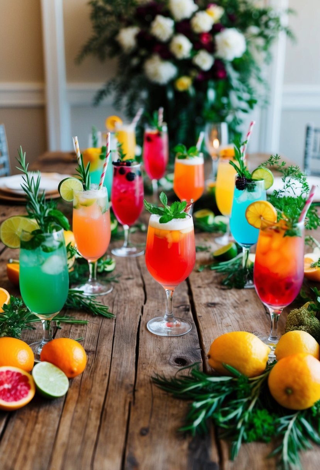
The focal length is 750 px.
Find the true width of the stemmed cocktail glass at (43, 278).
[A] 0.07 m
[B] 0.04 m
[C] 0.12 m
A

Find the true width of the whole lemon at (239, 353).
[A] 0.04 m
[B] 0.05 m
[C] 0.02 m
B

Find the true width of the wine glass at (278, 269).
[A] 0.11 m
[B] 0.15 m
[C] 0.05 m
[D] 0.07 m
D

